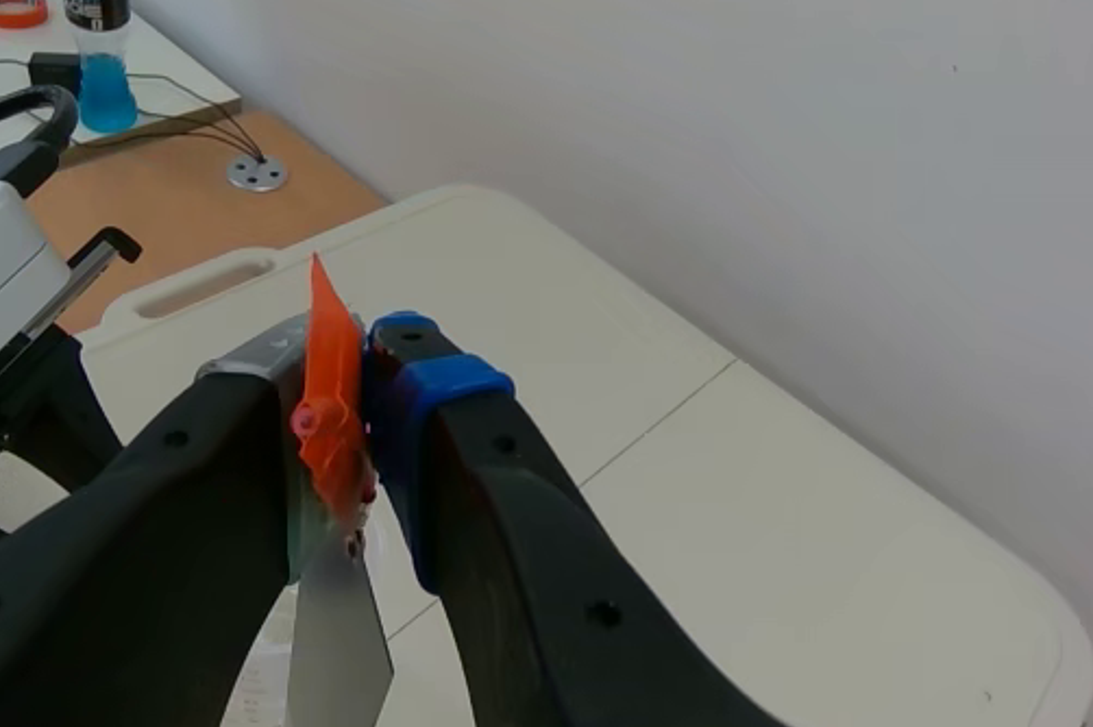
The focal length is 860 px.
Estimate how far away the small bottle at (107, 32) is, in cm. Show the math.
Real size ≈ 5.7 cm
Endpoints: (74, 36), (126, 30)
Size in the image = √((126 − 74)² + (36 − 30)²) = 52 px
Distance from the camera = focal length × real size ÷ size in the image = 860 × 5.7 ÷ 52 = 94.3 cm
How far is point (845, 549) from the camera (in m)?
0.507
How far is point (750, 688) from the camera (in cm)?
43.2
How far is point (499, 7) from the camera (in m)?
0.799
